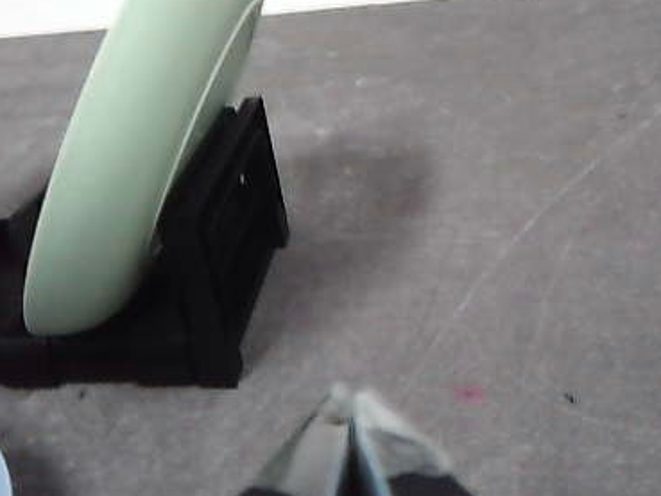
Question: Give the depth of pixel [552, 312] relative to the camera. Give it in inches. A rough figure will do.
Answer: 13 in

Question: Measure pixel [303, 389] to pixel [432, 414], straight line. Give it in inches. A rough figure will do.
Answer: 2 in

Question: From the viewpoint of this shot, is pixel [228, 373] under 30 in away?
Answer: Yes

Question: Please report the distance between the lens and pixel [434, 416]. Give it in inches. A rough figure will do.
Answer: 12 in

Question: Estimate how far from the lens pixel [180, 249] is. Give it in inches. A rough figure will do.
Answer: 12 in

